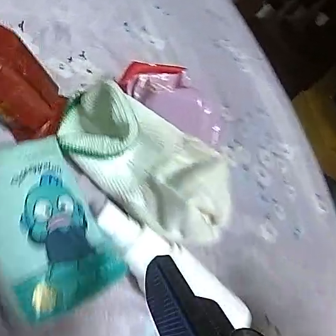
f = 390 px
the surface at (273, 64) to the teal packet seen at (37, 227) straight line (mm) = 2802
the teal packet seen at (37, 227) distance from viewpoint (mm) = 141
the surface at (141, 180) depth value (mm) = 195
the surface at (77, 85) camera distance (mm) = 243
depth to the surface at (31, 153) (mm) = 156
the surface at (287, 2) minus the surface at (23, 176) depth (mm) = 2928
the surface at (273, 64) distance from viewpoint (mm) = 2703
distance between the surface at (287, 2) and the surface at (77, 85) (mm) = 3347
